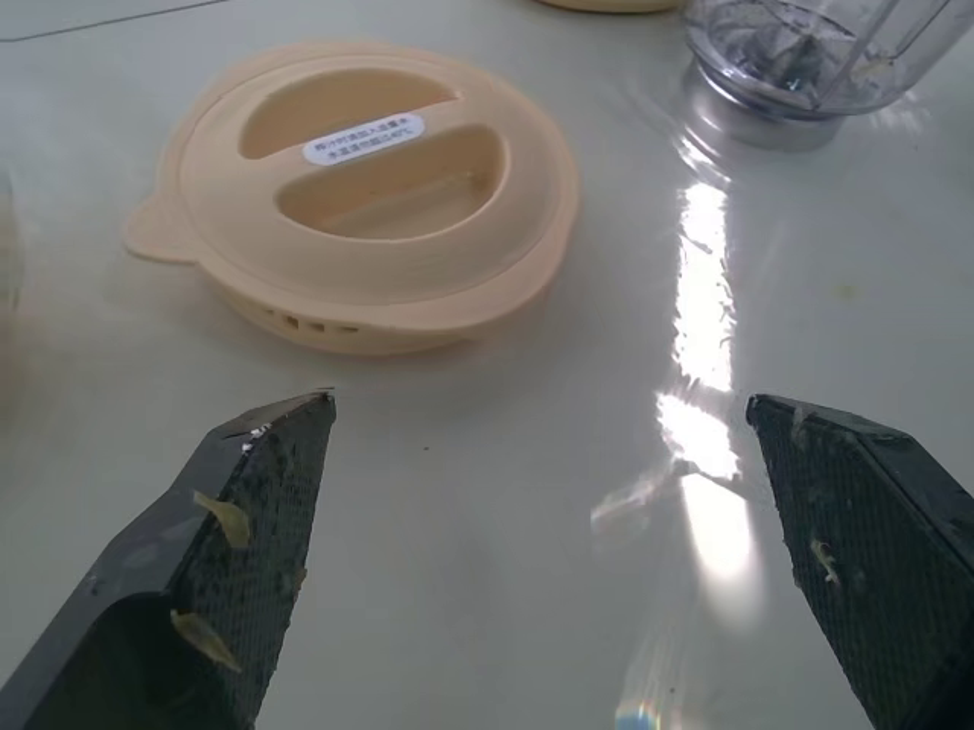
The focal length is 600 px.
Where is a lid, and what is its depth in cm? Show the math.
Position in the image: (356, 186)
Opposite edges: (181, 123), (562, 256)
Size in pixels = √((562 − 181)² + (256 − 123)²) = 404 px
Physical size ≈ 12.8 cm
Distance = focal length × physical size ÷ size in pixels = 600 × 12.8 ÷ 404 = 19.0 cm
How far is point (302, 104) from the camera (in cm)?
20.3
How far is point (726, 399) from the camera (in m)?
0.191
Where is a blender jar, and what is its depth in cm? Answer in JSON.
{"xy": [802, 60], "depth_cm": 24.1}
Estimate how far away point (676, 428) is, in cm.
18.3
